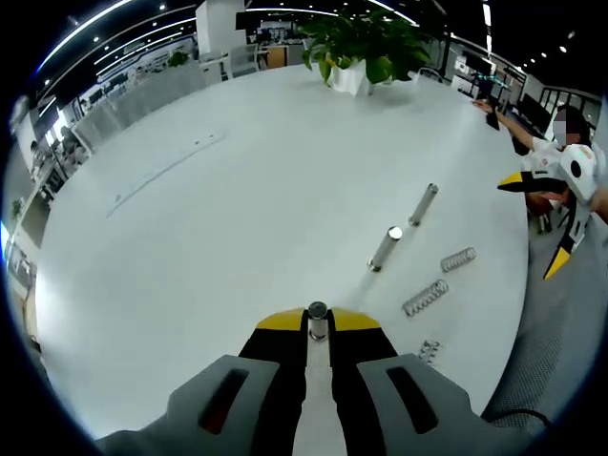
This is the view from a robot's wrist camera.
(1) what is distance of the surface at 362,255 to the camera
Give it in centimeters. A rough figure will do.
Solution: 20 centimeters
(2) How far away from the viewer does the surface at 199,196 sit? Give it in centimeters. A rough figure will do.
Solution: 26 centimeters
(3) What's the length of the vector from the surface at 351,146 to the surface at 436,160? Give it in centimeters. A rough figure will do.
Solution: 17 centimeters
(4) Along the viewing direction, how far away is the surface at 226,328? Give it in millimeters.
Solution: 158 millimeters
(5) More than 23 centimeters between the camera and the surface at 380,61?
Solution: yes
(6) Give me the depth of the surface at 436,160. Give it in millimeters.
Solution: 302 millimeters
